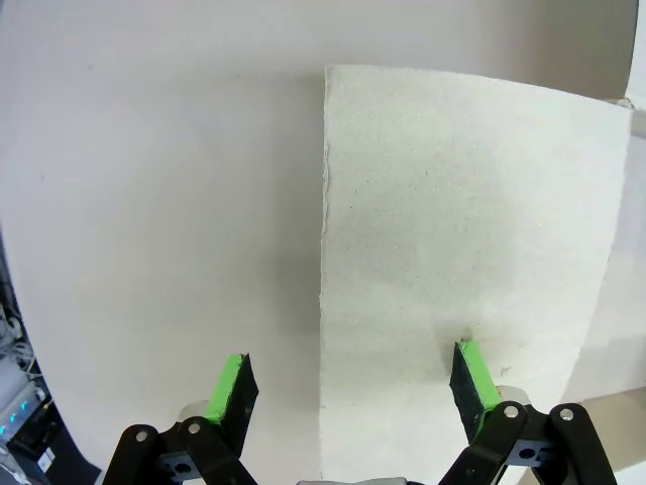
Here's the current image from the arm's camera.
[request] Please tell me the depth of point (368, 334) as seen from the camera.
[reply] 132 millimeters
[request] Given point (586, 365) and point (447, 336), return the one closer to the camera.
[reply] point (447, 336)
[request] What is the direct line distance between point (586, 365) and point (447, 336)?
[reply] 244 millimeters
